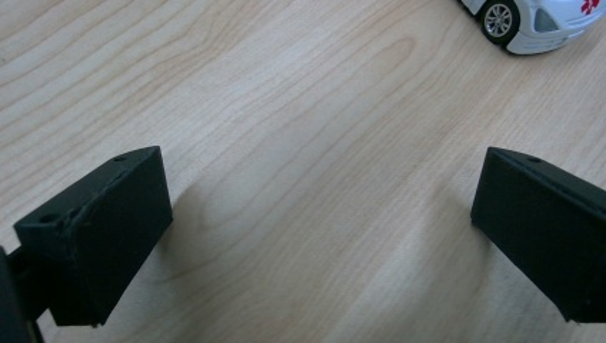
point 235,116 depth - 10.8cm
closest to lens, point 573,197 or the car near 532,22 - point 573,197
point 226,136 distance from lens - 10.5cm
